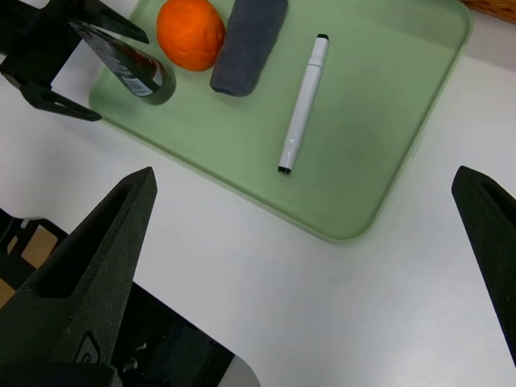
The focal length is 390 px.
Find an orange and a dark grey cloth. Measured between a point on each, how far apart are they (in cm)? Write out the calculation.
Orange: pixel (190, 24), depth ~ 39.0 cm
Dark grey cloth: pixel (259, 9), depth ~ 39.5 cm
Offset in the image plane ~ 7.1 cm
Depth offset = 39.5 - 39.0 = 0.5 cm
Total distance = sqrt(offset in the image plane**2 + depth offset**2) = sqrt(7.1**2 + 0.5**2) = 7.1 cm
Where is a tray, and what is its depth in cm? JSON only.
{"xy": [395, 26], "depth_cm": 39.9}
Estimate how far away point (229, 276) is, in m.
0.404
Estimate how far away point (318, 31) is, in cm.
42.3
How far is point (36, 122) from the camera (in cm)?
51.8
